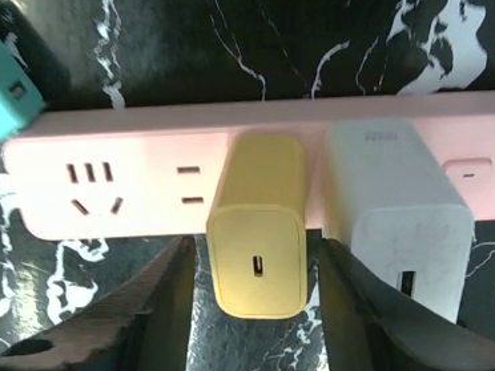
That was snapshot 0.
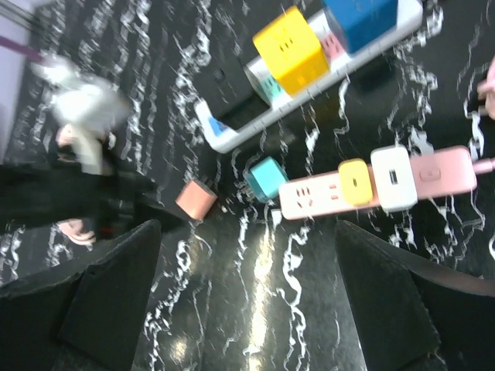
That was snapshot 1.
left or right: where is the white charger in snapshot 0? right
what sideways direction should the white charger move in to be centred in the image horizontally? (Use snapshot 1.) left
